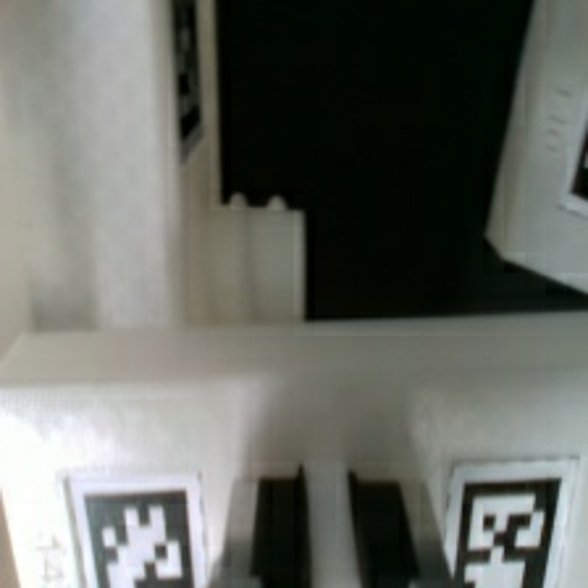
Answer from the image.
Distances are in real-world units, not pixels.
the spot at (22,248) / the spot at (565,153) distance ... 6in
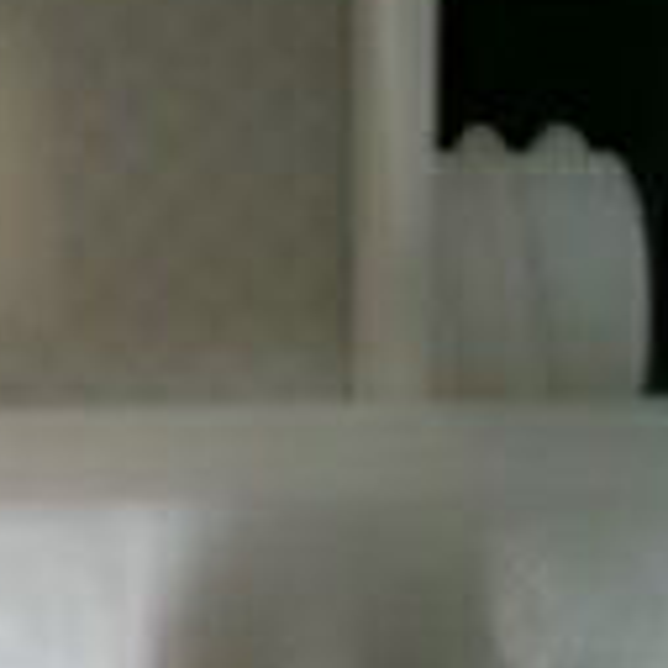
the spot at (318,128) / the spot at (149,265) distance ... 1in
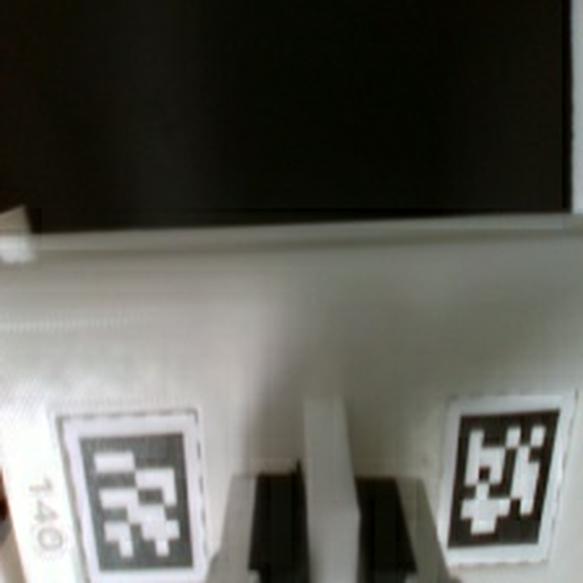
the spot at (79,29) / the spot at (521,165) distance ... 6in
